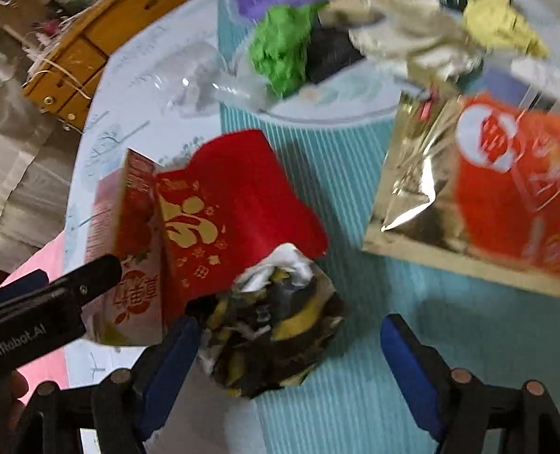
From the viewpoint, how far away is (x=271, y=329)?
10.5 cm

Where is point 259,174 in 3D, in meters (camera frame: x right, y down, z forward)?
(-0.011, -0.028, 0.154)

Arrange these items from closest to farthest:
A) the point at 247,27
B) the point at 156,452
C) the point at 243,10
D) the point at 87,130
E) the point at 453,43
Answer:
the point at 453,43
the point at 156,452
the point at 243,10
the point at 247,27
the point at 87,130

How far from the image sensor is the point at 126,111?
297 mm

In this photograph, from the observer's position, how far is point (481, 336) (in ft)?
0.382

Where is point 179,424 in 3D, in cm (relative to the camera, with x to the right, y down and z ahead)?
(-7.4, 14.0, 16.0)

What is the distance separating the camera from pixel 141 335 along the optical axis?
165mm

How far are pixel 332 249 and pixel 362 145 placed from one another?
2.74 inches

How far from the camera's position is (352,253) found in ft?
0.512

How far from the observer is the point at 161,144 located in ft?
0.802

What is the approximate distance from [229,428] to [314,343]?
10.4 centimetres

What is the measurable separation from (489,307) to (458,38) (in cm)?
17.0

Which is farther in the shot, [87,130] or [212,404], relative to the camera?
[87,130]

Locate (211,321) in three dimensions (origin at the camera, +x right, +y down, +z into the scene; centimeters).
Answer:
(-3.0, 4.1, 11.7)

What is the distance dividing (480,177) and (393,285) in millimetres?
75

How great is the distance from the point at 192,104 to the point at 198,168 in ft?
0.338

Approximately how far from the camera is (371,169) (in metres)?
0.166

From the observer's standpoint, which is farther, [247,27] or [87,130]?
[87,130]

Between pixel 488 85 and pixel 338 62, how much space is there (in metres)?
0.116

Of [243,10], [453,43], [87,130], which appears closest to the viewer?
[453,43]

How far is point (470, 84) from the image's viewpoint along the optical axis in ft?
0.512

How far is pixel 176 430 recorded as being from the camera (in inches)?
6.29

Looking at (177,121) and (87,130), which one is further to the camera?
(87,130)
